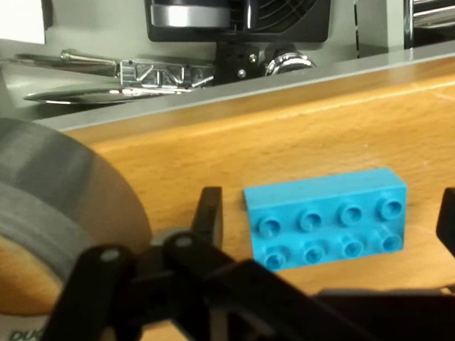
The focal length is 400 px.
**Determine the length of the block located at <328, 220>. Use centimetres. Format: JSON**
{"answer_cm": 6}

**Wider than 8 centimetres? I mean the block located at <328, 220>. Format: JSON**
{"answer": false}

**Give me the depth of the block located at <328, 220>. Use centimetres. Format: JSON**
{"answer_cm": 16}

